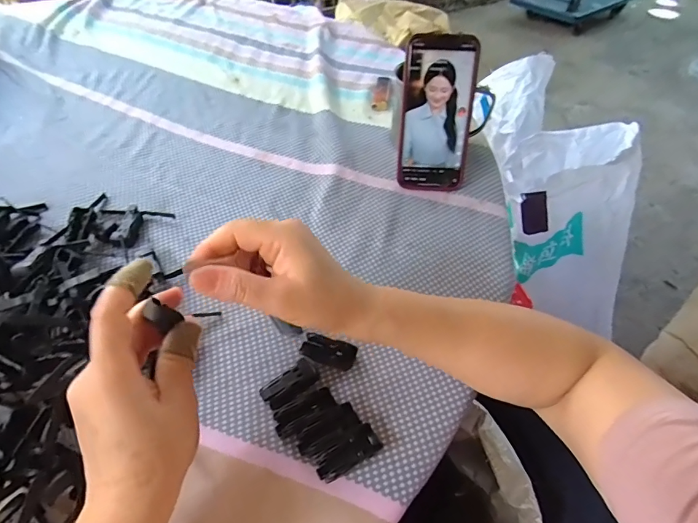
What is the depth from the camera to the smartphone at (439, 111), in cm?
45.5
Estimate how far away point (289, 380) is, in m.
0.32
